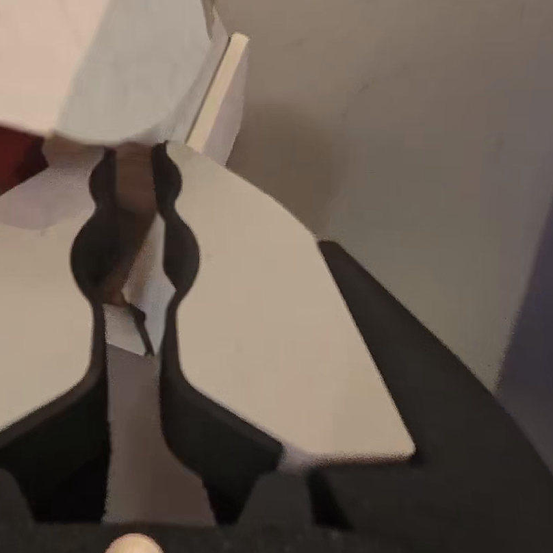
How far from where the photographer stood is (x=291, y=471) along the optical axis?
0.226 feet

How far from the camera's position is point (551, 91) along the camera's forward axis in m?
0.251

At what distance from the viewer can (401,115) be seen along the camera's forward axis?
0.241 metres

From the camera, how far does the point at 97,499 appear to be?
173 millimetres

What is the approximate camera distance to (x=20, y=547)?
0.051m

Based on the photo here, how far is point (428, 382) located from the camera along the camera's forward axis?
0.265 feet

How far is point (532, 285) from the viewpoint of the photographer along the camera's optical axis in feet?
0.710

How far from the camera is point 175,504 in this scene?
17.6cm

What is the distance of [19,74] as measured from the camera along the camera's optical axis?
76 mm

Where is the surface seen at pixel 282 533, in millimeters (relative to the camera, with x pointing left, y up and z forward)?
(1, -23, 58)
